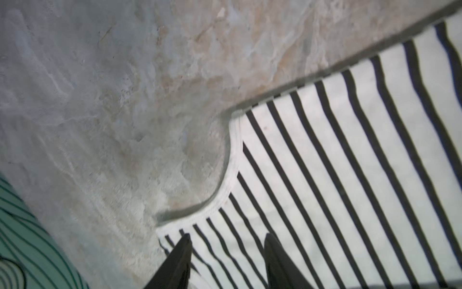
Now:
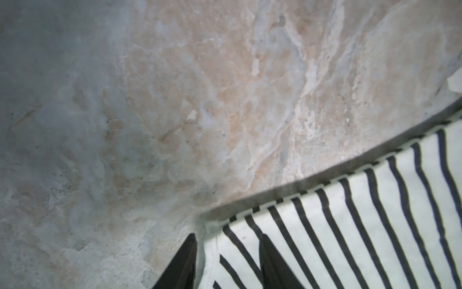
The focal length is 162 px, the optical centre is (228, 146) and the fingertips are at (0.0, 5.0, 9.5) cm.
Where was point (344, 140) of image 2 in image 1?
[378, 17]
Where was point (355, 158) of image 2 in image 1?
[391, 37]
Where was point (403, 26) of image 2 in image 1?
out of view
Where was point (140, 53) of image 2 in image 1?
out of view
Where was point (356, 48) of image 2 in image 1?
out of view
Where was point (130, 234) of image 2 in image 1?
[173, 128]
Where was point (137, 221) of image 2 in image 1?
[178, 116]
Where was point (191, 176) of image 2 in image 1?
[220, 72]
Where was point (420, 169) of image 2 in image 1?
out of view
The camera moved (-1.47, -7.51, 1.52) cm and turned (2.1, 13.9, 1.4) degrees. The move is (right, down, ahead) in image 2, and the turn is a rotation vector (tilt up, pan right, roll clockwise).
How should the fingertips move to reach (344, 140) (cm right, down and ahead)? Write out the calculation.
Same point in image 1: (378, 17)
Lens distortion: small
Without the rotation = (378, 17) rotated by (-2.1, -13.9, -1.4) degrees = (313, 43)
Disparity in y = 43 - 140 = -97 px
Pixels from centre = 43 - 146 = -103 px
Depth = (focal length × move down - pixels from centre × move ahead) / disparity = (162 × (-7.51) - (-103) × 1.52) / (-97) = (-1216.62 - (-156.56)) / (-97) = -1060.06 / (-97) = 10.9 cm
Right of the camera = (x - centre x) × depth / focal length = (344 - 228) × 10.9 / 162 = 7.8 cm
Down from the camera = (y - centre y) × depth / focal length = (140 - 146) × 10.9 / 162 = -0.4 cm
Offset = (right, down, depth) - fingertips = (7.8, -0.4, 10.9) - (0.0, 5.0, 9.5) = (7.8, -5.4, 1.4) cm
Between the fingers? no
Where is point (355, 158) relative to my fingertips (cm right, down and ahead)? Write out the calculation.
Same point in image 1: (391, 37)
Lens distortion: small
Without the rotation = (391, 37) rotated by (-2.1, -13.9, -1.4) degrees = (322, 60)
Disparity in y = 60 - 158 = -98 px
Pixels from centre = 60 - 146 = -86 px
Depth = (focal length × move down - pixels from centre × move ahead) / disparity = (162 × (-7.51) - (-86) × 1.52) / (-98) = (-1216.62 - (-130.72)) / (-98) = -1085.9 / (-98) = 11.1 cm
Right of the camera = (x - centre x) × depth / focal length = (355 - 228) × 11.1 / 162 = 8.7 cm
Down from the camera = (y - centre y) × depth / focal length = (158 - 146) × 11.1 / 162 = 0.8 cm
Offset = (right, down, depth) - fingertips = (8.7, 0.8, 11.1) - (0.0, 5.0, 9.5) = (8.7, -4.2, 1.6) cm
Between the fingers? no
